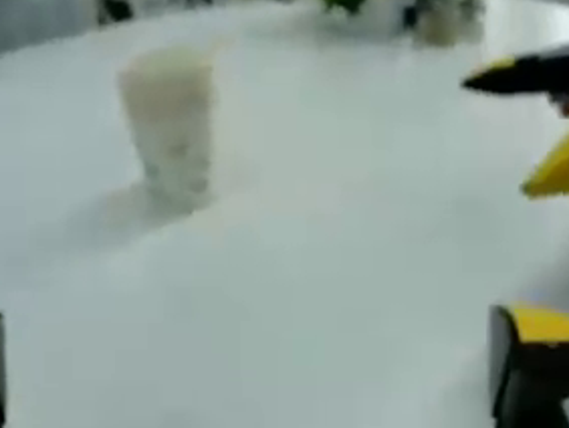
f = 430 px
### The surface at (218,328) is how far from the camera? (in millimeters) A rough figure will do. Tell me briefly.
237 mm from the camera.

### depth from camera for the surface at (432,7)
(in millimeters) A rough figure will do. Tell me briefly.
Approximately 726 mm.

### Distance from camera to the surface at (511,7) minus distance to the surface at (251,285): what is it? (in millimeters) A rough figure will do. Tell me briefly.
990 mm farther.

### Next: the surface at (317,114) or the surface at (537,338), which is closer to the camera? Tell me briefly.
The surface at (537,338).

### Where along the depth axis is the surface at (251,182), counting from the camera? (in millimeters) A rough figure will do. Tell me briefly.
Close to 362 mm.

### Straight-line distance, the surface at (251,182) to the surface at (511,7)? (in millimeters) A rough figure will do. Answer in a sentence.
I get 1406 mm.

### Estimate the true distance between the surface at (317,114) and the surface at (537,338). (in millimeters) A rough figure will do. Tell me briefly.
approx 418 mm

